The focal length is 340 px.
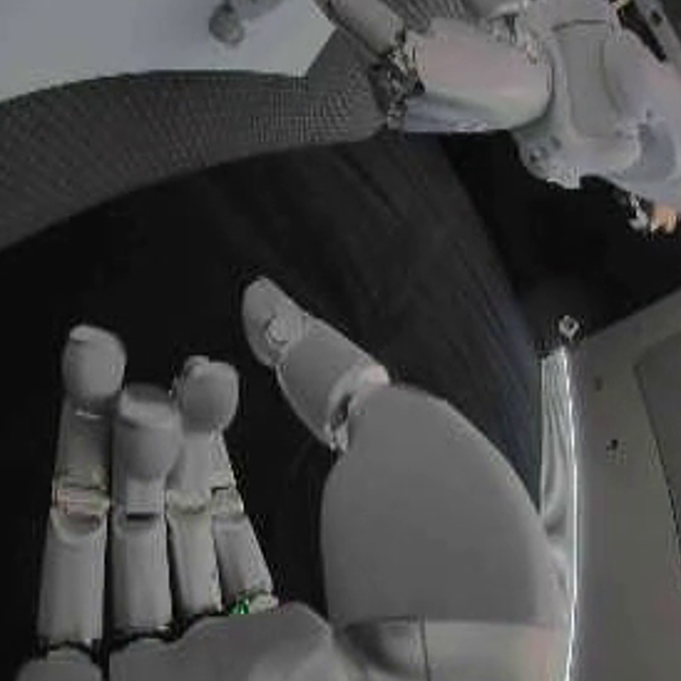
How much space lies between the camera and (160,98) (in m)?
0.218

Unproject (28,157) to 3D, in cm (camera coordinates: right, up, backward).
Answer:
(-19.1, 10.7, -14.5)

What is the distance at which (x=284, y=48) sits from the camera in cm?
28.5

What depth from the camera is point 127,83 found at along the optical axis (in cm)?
18.0

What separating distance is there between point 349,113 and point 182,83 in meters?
0.406

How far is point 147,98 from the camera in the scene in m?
0.207

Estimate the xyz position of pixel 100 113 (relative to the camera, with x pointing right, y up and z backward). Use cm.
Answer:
(-15.7, 13.6, -17.8)

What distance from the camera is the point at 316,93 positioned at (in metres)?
0.423

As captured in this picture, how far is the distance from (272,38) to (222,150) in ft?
0.451

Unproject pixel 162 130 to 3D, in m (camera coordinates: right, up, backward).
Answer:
(-0.147, 0.156, -0.252)

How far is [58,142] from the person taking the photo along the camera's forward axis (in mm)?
161

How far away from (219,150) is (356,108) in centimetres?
32.0

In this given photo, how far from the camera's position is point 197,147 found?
1.046 feet

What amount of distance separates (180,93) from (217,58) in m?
0.038

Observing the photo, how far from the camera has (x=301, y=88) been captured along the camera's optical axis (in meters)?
0.385

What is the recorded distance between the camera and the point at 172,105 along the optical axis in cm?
23.7
